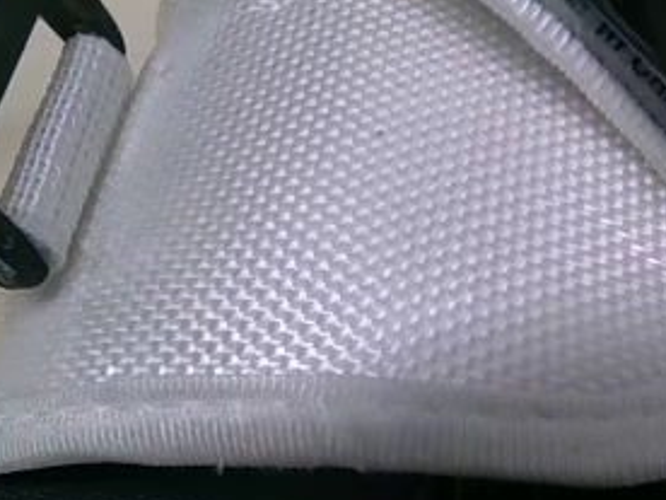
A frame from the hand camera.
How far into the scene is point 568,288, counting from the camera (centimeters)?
The camera is 7.0 centimeters from point 568,288.
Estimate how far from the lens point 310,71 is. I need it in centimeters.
9.3 centimeters from the camera.
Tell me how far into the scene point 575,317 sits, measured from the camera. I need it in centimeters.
Estimated at 6.9 centimeters.
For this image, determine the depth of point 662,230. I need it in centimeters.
Approximately 7.3 centimeters.
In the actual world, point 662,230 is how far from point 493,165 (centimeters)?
It comes to 1.6 centimeters.
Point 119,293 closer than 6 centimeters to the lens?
No
